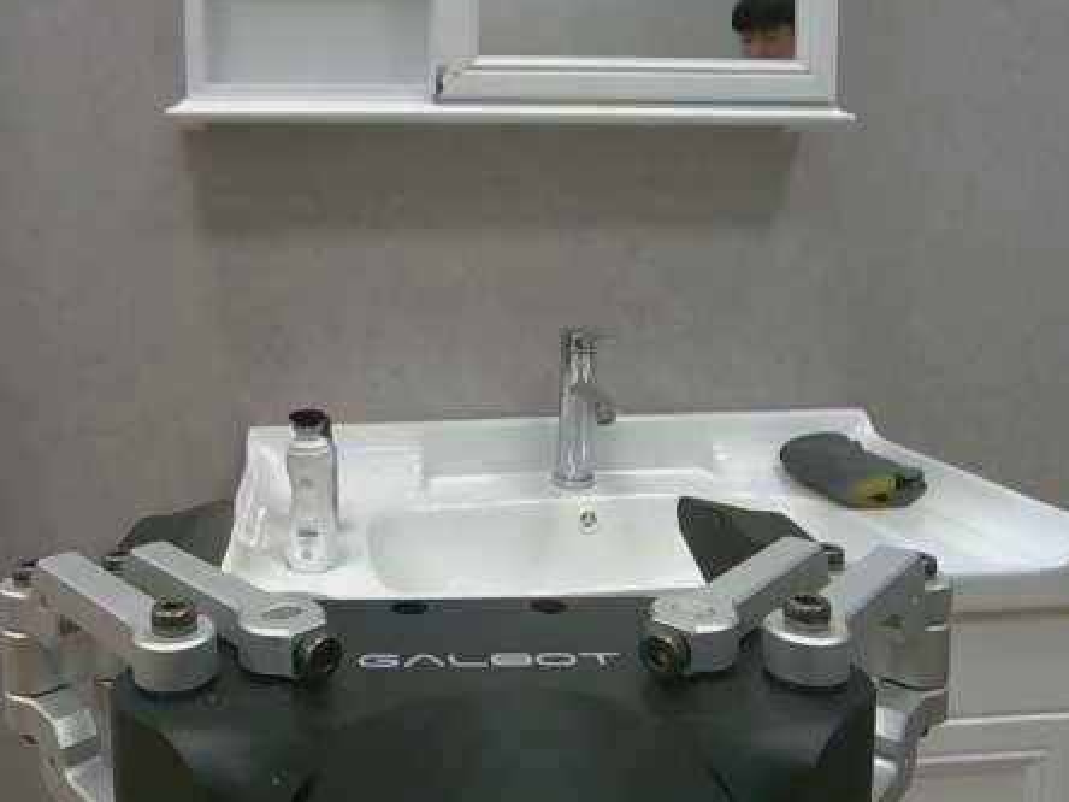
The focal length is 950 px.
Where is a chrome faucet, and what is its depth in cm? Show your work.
Pixel: (588, 408)
Edge pixels: (583, 488), (592, 332)
Size in the image = √((592 - 583)² + (488 - 332)²) = 156 px
Actual size ≈ 19.4 cm
Distance from the camera = focal length × actual size / size in the image = 950 × 19.4 / 156 = 118.1 cm
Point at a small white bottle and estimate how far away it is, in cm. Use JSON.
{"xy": [311, 453], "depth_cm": 85.6}
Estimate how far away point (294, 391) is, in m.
1.190
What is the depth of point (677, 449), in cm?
121.9
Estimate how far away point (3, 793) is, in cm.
119.1
